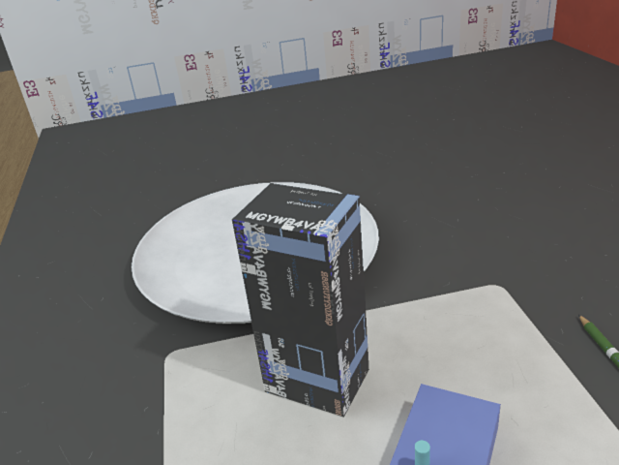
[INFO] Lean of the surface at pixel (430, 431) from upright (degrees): 90
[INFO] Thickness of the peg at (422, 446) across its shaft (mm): 9
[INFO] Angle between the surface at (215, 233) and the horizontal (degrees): 0
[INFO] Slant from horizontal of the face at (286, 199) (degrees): 0
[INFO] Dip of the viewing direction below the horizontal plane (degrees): 32
